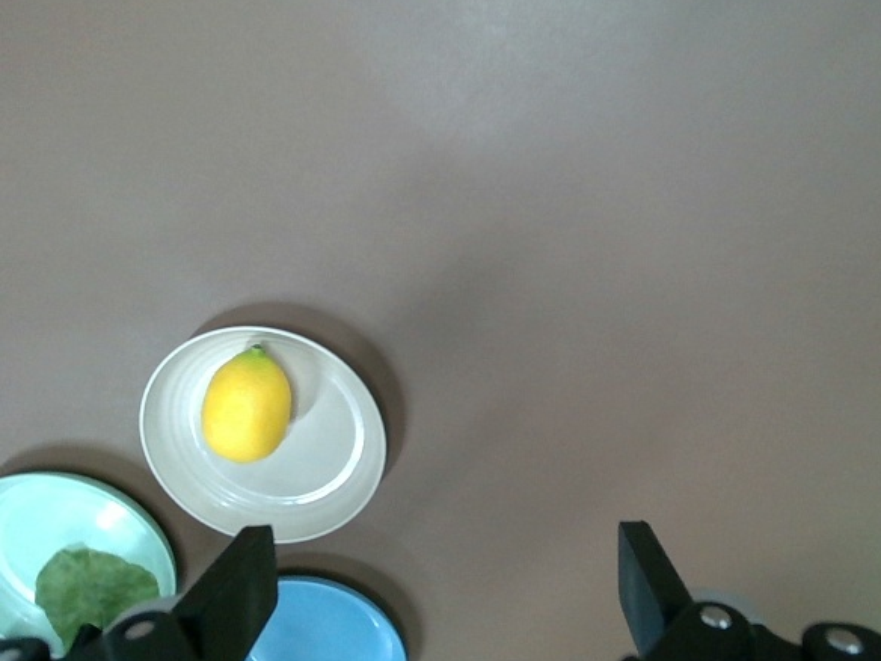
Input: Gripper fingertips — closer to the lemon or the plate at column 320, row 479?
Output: lemon
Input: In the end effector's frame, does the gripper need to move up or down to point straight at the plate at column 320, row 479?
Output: down
